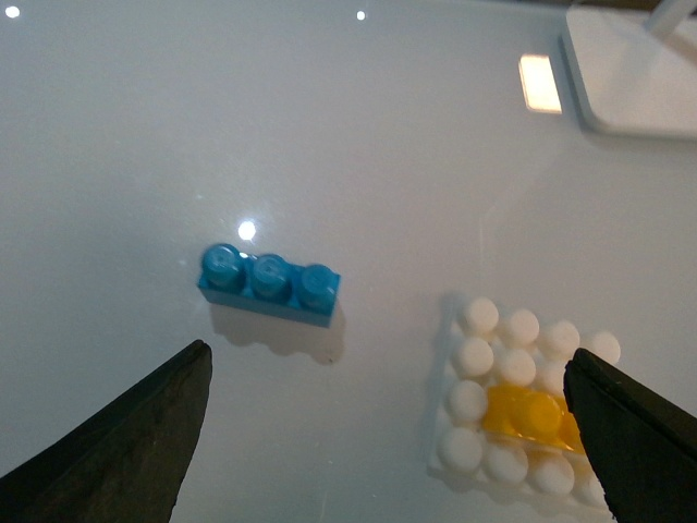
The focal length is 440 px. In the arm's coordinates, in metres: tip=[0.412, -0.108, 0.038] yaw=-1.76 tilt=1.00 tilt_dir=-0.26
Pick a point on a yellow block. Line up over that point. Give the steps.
Yellow block: at (523, 414)
Where the gripper would land: (316, 442)
Error right in the picture ≈ 0.123 m
Error up in the picture ≈ 0.014 m
Picture right, in the arm's axes = (cos(yaw), sin(yaw)) = (cos(-1.76), sin(-1.76)) = (-0.188, -0.982)
Picture up, in the arm's axes = (-sin(yaw), cos(yaw)) = (0.982, -0.188)
Move = error right × picture right + error up × picture up = 0.123 × (-0.188, -0.982) + 0.014 × (0.982, -0.188) = (-0.009, -0.123) m
Goal = tip + move = (0.412, -0.108) + (-0.009, -0.123) = (0.403, -0.231) m
Length of the move = √((-0.009)² + (-0.123)²) = 0.123 m
Lined up to begin with (within 0.02 m)? 0.123 ≥ 0.02, so no
